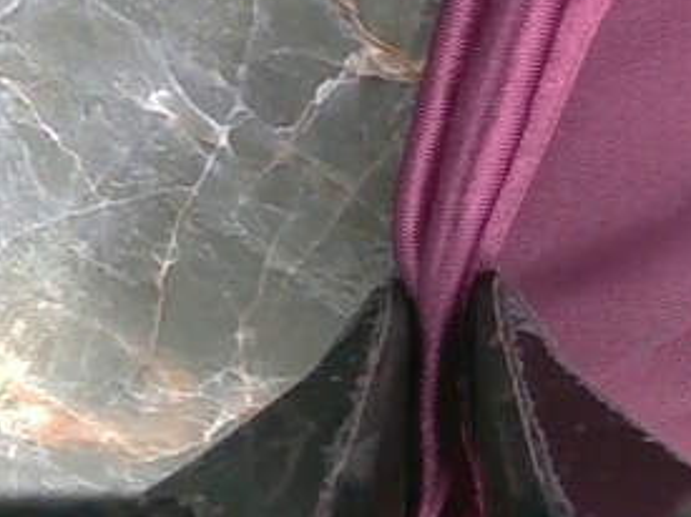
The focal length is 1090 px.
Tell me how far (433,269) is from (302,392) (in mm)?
46

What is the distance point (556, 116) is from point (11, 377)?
0.261ft

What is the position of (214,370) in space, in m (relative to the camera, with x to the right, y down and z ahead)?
(-0.017, 0.015, 0.153)

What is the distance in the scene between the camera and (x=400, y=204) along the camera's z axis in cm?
14.5

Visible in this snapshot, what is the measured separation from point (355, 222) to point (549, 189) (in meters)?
0.027

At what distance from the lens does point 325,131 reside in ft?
0.467

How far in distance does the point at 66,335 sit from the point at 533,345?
0.064 metres

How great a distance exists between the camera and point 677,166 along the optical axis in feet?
0.496

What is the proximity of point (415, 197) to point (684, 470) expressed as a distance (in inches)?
2.62

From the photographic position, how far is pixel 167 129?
5.45 inches

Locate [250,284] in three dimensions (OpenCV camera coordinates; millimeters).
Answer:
(-12, 3, 149)

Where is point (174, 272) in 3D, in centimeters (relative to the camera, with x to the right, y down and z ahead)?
(-2.2, 0.2, 14.6)

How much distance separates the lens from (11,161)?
5.38 inches

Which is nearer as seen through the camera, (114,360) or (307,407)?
(307,407)

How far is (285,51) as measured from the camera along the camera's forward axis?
13.7 cm

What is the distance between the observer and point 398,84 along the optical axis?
0.141m

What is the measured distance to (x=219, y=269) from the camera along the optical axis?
148 millimetres

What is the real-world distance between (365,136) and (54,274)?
0.044 metres

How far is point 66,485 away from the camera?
156mm

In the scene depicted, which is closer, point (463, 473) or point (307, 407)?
point (307, 407)
